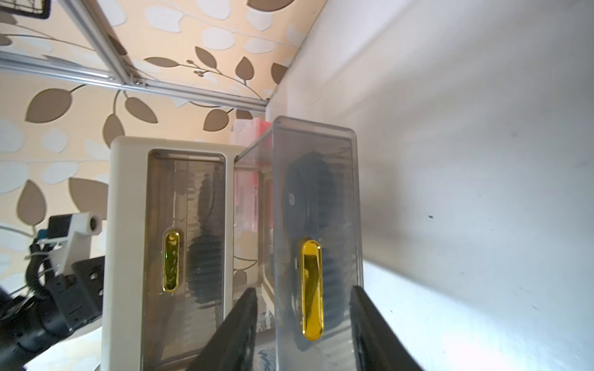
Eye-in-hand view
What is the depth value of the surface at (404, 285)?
19.9 centimetres
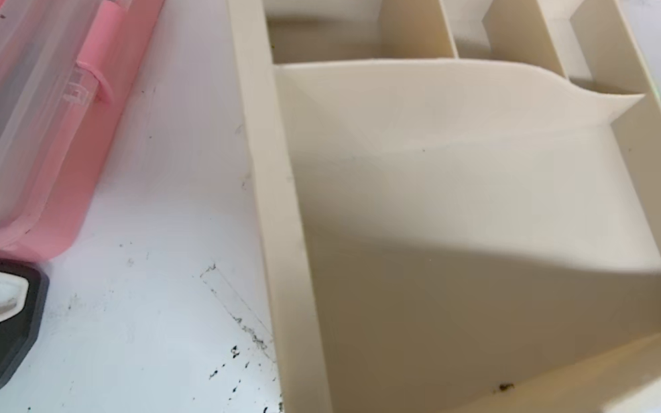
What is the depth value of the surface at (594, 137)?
16.5 centimetres
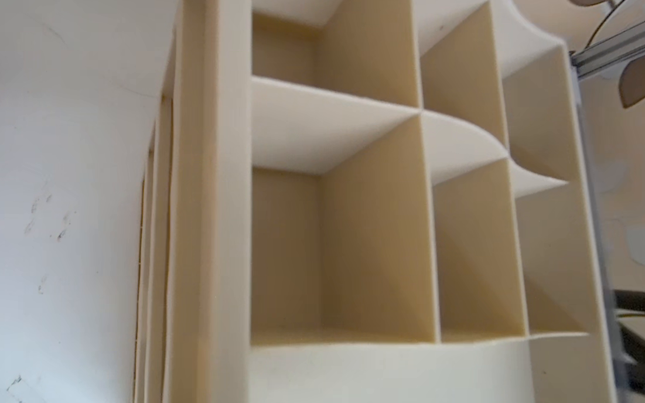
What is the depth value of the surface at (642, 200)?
75.9 centimetres
